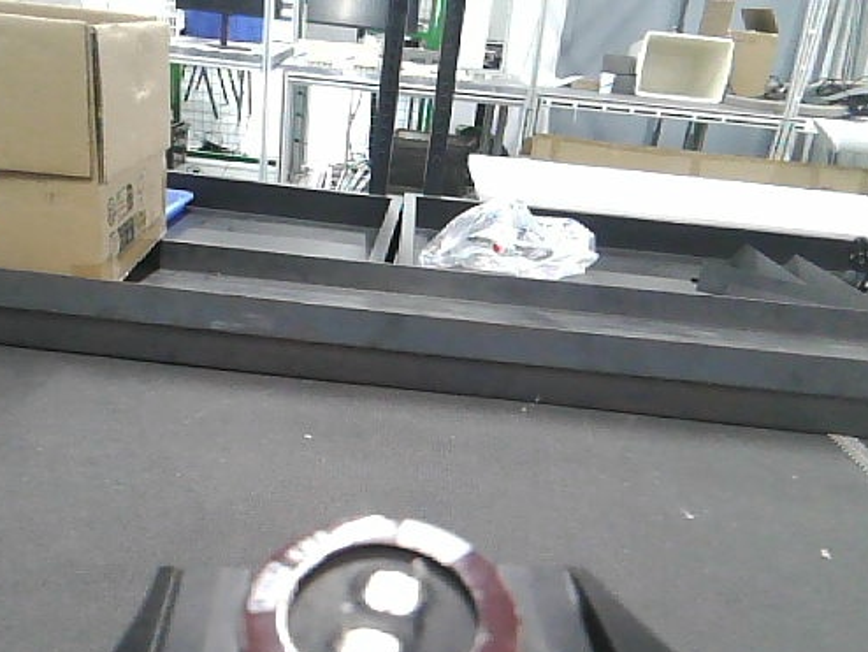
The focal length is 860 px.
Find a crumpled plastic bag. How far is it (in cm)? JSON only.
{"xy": [512, 239], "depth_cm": 148.0}
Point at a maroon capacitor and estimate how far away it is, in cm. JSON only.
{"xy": [380, 623], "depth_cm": 9.0}
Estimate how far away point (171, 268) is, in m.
1.05
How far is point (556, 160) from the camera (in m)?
3.12
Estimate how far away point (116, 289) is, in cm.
78.7
